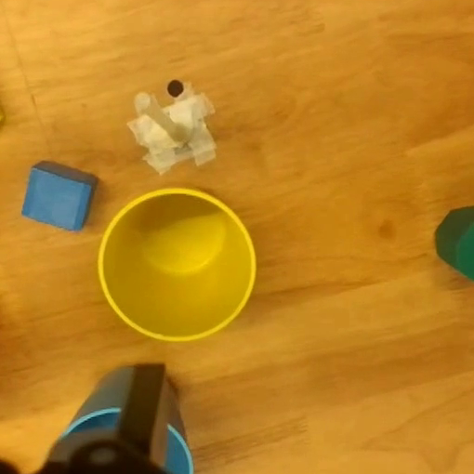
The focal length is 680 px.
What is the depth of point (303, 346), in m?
0.442
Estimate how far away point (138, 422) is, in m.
0.129
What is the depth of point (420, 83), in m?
0.391
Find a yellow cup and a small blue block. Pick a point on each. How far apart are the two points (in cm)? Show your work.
Yellow cup: pixel (176, 246), depth ≈ 41.8 cm
Small blue block: pixel (60, 188), depth ≈ 37.7 cm
Offset in the image plane ≈ 6.8 cm
Depth offset = 41.8 − 37.7 = 4.1 cm
Straight-line distance = √(offset in the image plane² + depth offset²) = √(6.8² + 4.1²) = 7.9 cm
